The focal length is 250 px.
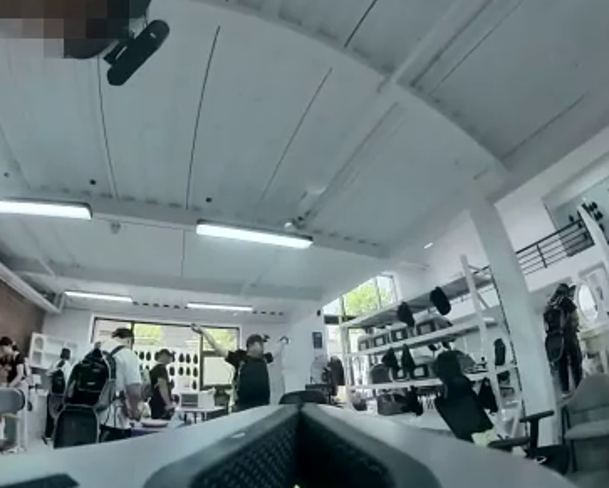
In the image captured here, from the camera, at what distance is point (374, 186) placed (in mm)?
2639

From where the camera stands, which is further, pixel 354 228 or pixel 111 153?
pixel 354 228

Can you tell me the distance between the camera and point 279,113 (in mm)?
1854

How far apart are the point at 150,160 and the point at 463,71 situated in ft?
8.53

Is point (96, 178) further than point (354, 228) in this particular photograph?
No

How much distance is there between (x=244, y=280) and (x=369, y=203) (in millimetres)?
2645

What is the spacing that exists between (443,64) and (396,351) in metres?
2.69

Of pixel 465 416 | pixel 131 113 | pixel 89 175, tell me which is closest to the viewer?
pixel 465 416

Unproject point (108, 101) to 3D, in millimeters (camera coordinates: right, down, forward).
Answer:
(-1430, -1111, 1535)

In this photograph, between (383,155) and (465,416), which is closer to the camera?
(465,416)

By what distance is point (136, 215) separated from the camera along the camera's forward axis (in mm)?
2401

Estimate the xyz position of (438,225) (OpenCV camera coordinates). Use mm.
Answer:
(1602, -252, 2891)

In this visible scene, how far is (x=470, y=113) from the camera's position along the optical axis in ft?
6.05

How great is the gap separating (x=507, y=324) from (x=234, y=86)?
3017mm

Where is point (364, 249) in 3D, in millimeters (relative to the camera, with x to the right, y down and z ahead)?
(848, 61, 3555)

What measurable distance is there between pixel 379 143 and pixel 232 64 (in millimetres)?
1319

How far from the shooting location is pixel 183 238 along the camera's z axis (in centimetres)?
318.7

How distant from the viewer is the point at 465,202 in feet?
8.54

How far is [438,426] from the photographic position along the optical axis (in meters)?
1.78

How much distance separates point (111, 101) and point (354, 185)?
224.7 centimetres

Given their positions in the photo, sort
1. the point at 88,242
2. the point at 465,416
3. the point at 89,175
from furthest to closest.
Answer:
1. the point at 88,242
2. the point at 89,175
3. the point at 465,416

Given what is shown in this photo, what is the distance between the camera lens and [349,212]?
9.806ft

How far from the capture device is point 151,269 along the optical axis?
3761 mm
